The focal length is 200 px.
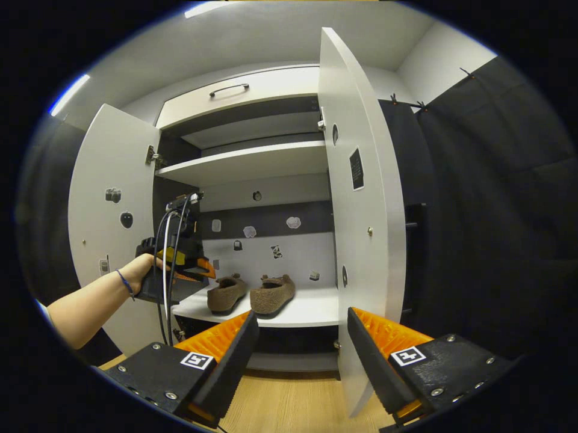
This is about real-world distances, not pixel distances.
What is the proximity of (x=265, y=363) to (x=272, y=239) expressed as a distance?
498mm

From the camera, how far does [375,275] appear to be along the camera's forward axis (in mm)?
147

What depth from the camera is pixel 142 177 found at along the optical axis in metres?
0.41

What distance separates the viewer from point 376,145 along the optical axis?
4.94 inches

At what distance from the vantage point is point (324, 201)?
66.8 cm

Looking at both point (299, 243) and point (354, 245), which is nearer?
point (354, 245)

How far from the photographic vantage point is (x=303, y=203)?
2.222 feet

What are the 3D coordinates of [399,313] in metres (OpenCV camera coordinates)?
(0.089, 0.090, 0.119)

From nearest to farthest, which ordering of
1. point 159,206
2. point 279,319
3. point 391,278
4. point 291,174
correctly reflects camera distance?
1. point 391,278
2. point 279,319
3. point 159,206
4. point 291,174

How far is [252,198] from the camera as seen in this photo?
2.294 ft

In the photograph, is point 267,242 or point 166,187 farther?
point 267,242

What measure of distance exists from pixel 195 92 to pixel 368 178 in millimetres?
658

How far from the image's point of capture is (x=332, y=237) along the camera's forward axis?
66.1cm

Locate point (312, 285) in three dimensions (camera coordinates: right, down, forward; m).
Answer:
(0.082, 0.284, 0.645)

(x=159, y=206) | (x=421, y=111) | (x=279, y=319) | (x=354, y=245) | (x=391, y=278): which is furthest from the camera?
(x=421, y=111)

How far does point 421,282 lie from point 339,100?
3.154ft

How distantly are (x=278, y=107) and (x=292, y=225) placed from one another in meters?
0.45

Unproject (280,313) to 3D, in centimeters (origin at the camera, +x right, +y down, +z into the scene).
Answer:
(-2.4, 28.7, 44.1)

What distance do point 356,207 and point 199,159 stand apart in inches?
17.38

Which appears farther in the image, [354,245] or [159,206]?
[159,206]

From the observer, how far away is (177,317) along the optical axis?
451 mm

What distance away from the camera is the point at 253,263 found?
0.69 meters

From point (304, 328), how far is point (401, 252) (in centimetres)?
69.2
